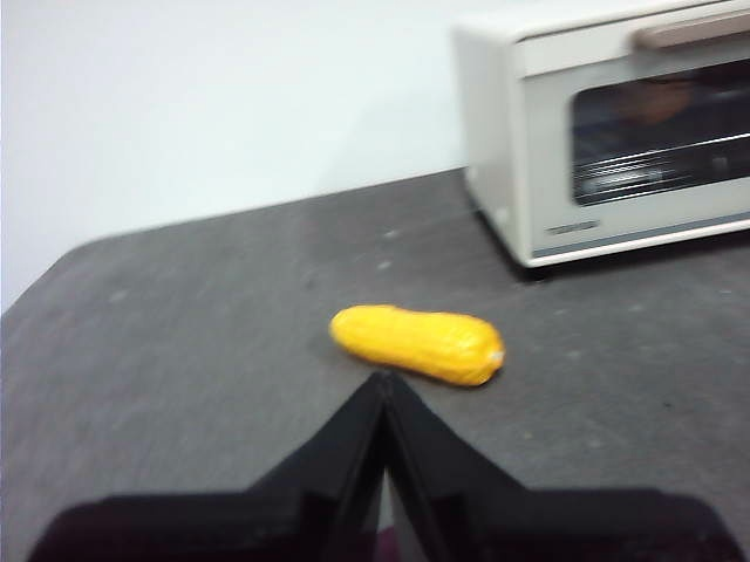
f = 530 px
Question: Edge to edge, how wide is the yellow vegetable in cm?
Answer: 4.2 centimeters

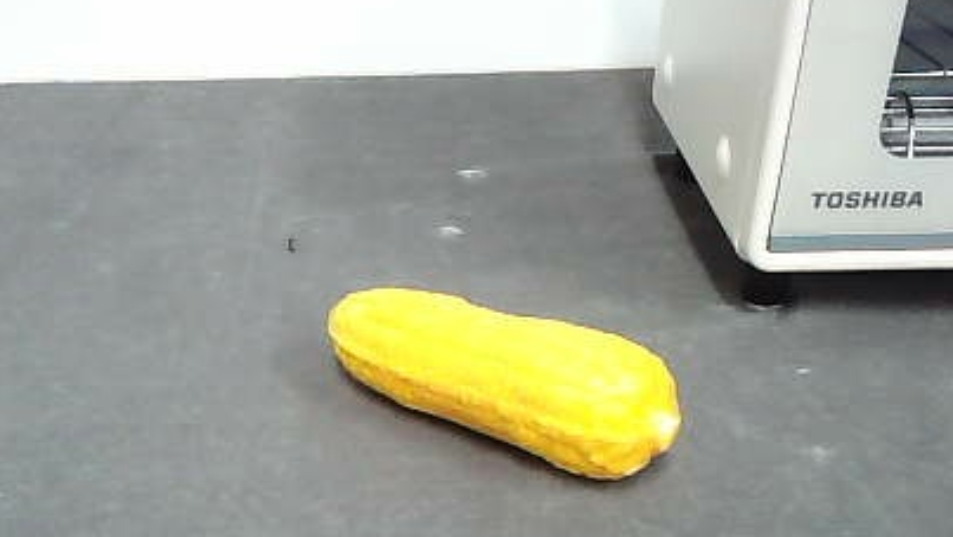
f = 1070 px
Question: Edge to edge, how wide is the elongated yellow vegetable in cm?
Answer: 4.1 centimeters

